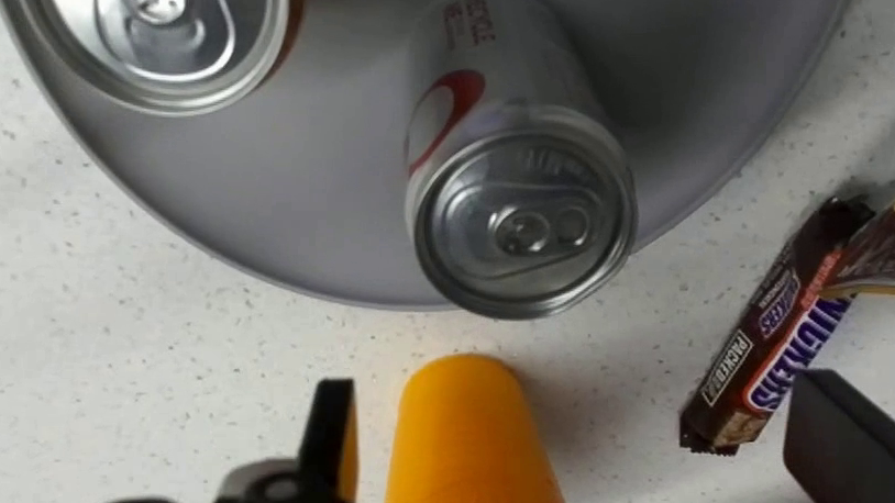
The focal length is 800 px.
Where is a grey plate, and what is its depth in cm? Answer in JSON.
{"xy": [695, 8], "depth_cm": 26.6}
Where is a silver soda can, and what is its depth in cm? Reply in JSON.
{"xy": [519, 194], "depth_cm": 18.3}
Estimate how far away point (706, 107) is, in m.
0.282
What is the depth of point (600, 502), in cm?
41.6
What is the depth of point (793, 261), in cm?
31.8
